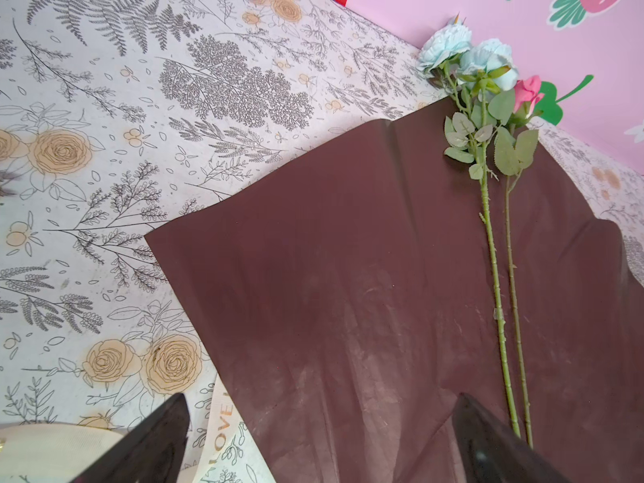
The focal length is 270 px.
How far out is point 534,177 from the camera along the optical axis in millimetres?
410

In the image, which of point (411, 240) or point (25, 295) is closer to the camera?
point (25, 295)

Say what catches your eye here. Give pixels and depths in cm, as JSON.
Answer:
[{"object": "cream ribbon", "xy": [221, 422], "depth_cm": 19.0}, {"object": "floral tablecloth", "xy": [114, 209], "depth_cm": 21.7}, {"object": "dark red wrapping paper", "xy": [365, 272], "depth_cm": 26.7}]

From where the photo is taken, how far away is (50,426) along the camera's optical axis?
163 mm

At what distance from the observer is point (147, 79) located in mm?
265

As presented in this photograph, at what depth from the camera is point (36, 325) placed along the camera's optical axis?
17.8 cm

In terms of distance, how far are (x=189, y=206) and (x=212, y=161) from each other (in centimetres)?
4.9

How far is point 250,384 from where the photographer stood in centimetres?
20.3

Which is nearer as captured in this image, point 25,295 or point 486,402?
point 25,295

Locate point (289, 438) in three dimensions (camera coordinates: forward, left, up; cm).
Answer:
(19.9, 2.5, -14.0)

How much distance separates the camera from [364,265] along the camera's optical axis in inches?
10.58

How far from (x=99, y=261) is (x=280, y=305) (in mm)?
139

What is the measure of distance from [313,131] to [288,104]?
0.133 ft

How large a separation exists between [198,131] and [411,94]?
28.8 centimetres

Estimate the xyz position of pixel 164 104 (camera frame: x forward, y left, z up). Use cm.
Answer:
(26.2, 15.0, 12.1)

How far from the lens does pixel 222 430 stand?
188 millimetres

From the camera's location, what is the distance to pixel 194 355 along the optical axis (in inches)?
7.85

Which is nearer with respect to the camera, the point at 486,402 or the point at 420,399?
the point at 420,399
